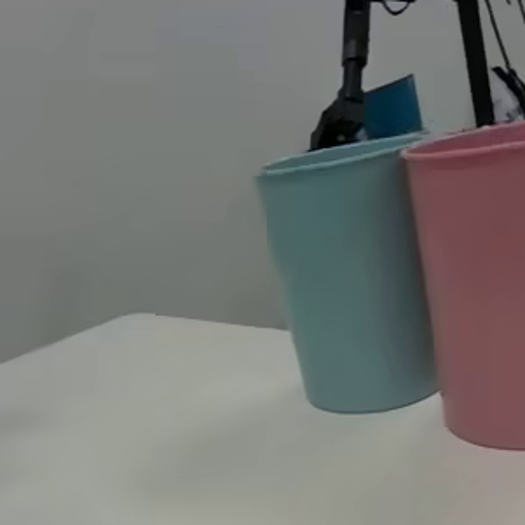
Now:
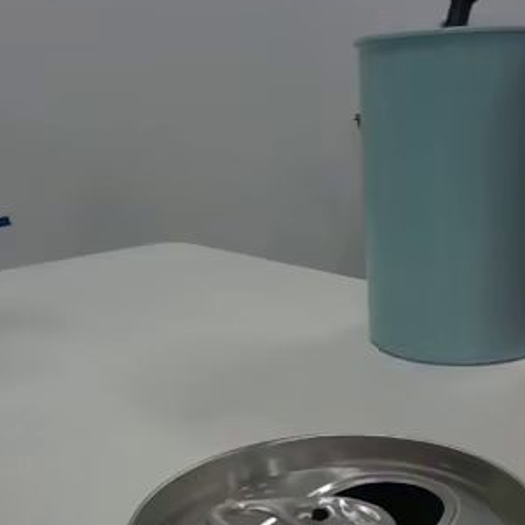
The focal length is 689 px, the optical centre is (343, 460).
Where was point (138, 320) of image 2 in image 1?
[113, 404]
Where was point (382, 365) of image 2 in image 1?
[315, 421]
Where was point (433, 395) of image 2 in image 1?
[354, 443]
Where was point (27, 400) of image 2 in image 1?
[33, 497]
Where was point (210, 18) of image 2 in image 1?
[136, 90]
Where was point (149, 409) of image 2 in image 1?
[131, 491]
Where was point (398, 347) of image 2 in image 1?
[326, 403]
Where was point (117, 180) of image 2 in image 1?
[75, 253]
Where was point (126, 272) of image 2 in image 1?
[96, 355]
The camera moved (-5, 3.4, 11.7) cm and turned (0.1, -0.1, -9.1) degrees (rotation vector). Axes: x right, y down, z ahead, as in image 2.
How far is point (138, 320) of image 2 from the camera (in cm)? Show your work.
Same point in image 1: (113, 404)
Lens distortion: small
Without the rotation = (113, 404) rotated by (-0.1, 0.1, 9.1) degrees = (126, 370)
Shift in y = 370 − 320 = 50 px
Pixels from centre = 370 − 460 = -90 px
Depth = (focal length × move down − pixels from centre × move ahead) ÷ shift = (689 × 3.4 − (-90) × 11.7) ÷ 50 = (2342.6 − (-1053)) ÷ 50 = 3395.6 ÷ 50 = 67.9 cm
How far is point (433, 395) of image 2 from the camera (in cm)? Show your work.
Same point in image 1: (354, 443)
Lens distortion: small
Without the rotation = (354, 443) rotated by (-0.1, 0.1, 9.1) degrees = (358, 446)
Shift in x = 358 − 433 = -75 px
Pixels from centre = 358 − 343 = 15 px
Depth = (focal length × move right − pixels from centre × move ahead) ÷ shift = (689 × (-5) − 15 × 11.7) ÷ (-75) = (-3445 − 175.5) ÷ (-75) = -3620.5 ÷ (-75) = 48.3 cm
